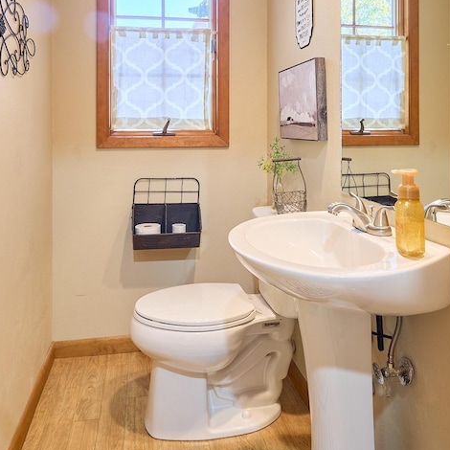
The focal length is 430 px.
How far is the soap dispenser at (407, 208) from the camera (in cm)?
104.3
